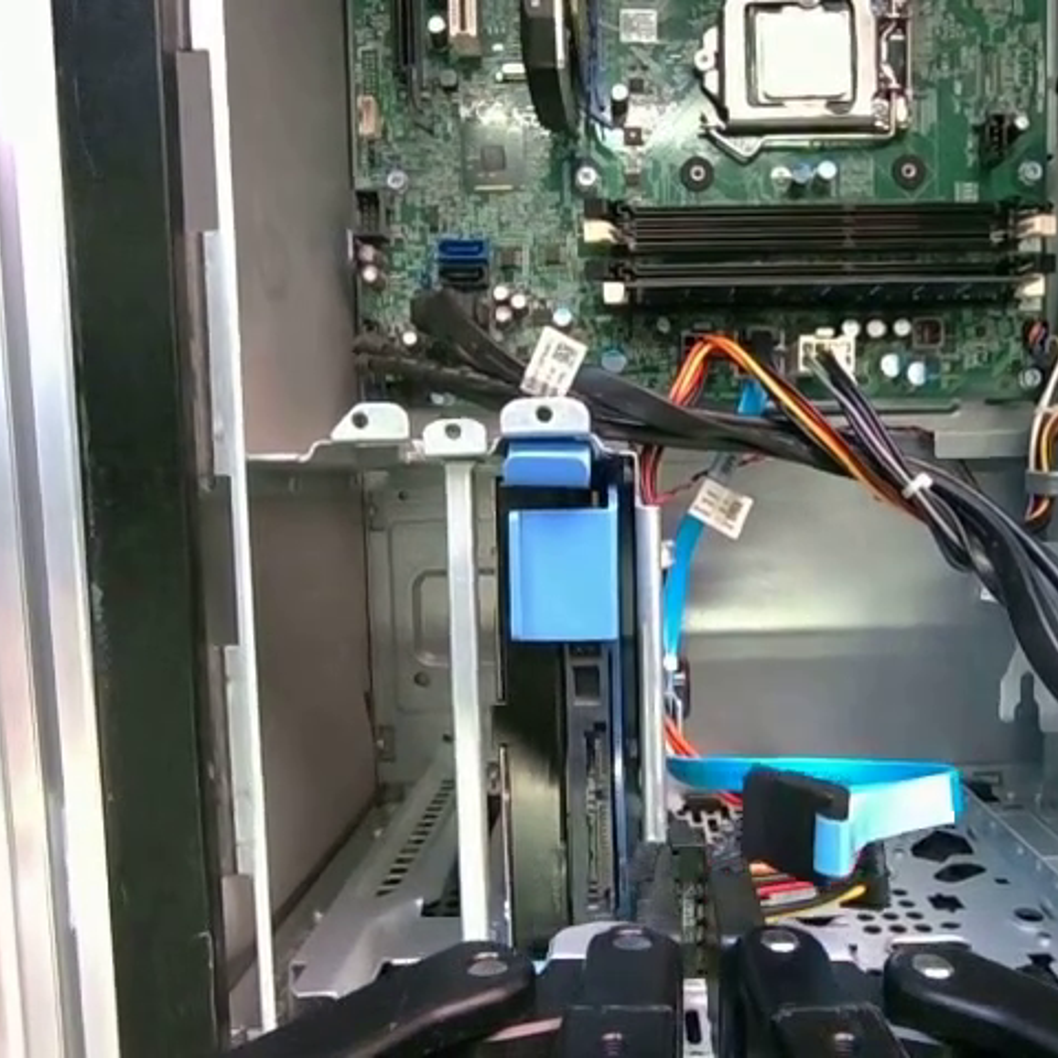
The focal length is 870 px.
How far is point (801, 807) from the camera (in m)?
0.137
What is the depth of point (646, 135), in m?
0.305
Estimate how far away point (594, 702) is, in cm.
18.1
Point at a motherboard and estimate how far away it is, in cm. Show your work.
Position in the image: (796, 177)
Opposite edges: (355, 203), (1045, 203)
Apparent size = 1045 − 355 = 690 px
Real size ≈ 23.9 cm
Distance from the camera = focal length × real size ÷ apparent size = 870 × 23.9 ÷ 690 = 30.1 cm
